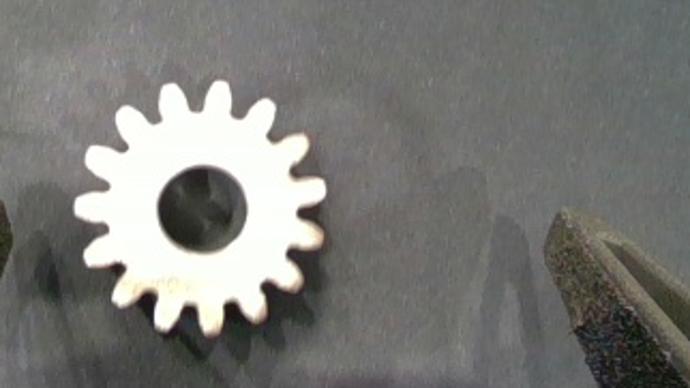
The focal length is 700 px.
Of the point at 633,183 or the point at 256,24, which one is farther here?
the point at 633,183

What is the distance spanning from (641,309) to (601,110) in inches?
2.82

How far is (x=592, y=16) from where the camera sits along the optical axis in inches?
6.48

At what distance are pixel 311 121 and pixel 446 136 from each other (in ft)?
0.096

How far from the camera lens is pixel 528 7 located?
0.160 m

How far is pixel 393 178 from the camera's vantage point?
0.495 ft

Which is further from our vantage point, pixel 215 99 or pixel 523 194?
pixel 523 194

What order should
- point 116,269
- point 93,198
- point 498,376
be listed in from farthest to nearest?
1. point 498,376
2. point 116,269
3. point 93,198

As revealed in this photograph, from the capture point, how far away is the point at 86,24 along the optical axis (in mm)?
133

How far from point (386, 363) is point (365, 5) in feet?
0.247

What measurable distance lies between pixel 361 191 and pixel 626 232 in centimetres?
6.2

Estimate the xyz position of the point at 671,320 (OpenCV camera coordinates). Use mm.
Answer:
(46, 18, 107)

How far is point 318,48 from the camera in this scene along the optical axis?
146 mm

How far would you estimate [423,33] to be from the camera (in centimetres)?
15.3

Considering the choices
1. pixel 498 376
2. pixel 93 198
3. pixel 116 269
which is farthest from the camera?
pixel 498 376

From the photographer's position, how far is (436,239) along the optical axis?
0.504 feet

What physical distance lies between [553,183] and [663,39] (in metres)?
0.040

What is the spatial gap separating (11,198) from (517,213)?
4.18 inches

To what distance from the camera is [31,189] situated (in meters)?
0.129

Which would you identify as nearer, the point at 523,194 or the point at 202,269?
the point at 202,269

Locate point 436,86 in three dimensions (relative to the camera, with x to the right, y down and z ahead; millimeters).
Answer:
(18, -22, 154)

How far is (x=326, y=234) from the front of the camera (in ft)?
0.482

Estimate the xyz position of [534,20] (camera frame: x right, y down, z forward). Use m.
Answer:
(0.039, -0.037, 0.161)
